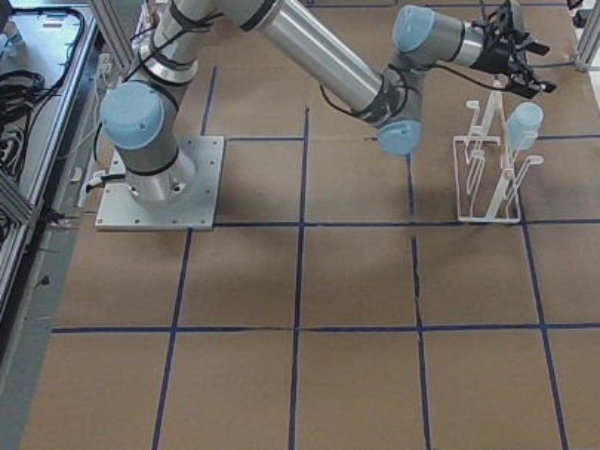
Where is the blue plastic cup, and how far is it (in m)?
(523, 125), 1.121 m
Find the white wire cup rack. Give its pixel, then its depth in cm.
(485, 190), 120.5 cm
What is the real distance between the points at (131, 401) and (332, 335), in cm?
38.6
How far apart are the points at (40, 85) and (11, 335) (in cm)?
106.9
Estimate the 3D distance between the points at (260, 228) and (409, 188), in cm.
34.2
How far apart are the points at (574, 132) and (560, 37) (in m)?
0.33
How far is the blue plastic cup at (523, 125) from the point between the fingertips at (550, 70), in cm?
11.5
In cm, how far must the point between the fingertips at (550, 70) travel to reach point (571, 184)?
28.0
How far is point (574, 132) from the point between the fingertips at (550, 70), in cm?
28.6
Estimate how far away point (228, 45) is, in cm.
146.0
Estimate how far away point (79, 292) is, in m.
1.11
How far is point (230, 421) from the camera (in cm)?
97.9
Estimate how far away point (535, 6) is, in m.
1.53
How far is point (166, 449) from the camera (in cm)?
95.4
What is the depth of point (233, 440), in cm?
96.0
